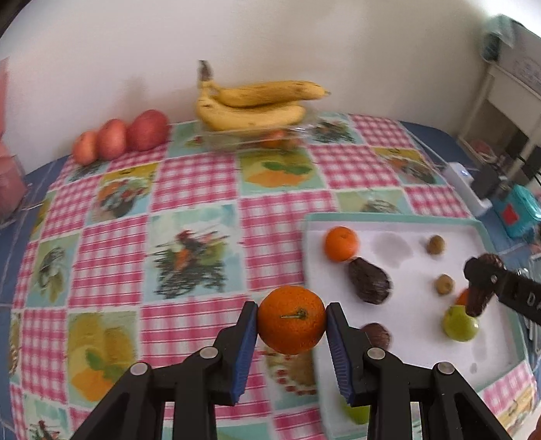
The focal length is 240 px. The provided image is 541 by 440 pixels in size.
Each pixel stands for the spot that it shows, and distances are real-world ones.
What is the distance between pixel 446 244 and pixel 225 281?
0.998ft

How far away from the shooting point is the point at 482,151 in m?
0.443

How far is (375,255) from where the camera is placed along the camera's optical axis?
0.261m

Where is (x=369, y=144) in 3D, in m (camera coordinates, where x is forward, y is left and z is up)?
(0.416, -0.187, 0.150)

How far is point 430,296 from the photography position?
8.87 inches

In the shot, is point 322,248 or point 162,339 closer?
point 162,339

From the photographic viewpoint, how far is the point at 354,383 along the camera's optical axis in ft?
0.197

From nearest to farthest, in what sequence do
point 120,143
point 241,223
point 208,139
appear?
point 241,223 → point 208,139 → point 120,143

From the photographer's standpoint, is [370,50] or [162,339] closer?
[162,339]

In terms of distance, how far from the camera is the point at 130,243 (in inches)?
10.60

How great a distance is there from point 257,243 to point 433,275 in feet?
0.742

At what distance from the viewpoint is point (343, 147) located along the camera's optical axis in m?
0.402

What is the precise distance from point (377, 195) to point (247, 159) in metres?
0.202

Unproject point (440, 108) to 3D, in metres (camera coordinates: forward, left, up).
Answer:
(0.469, -0.445, 0.320)

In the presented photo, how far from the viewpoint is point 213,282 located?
0.242m

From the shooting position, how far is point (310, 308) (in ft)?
0.354

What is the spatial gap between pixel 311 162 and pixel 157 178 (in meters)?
0.241

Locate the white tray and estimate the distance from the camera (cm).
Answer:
(401, 220), 27.3 cm
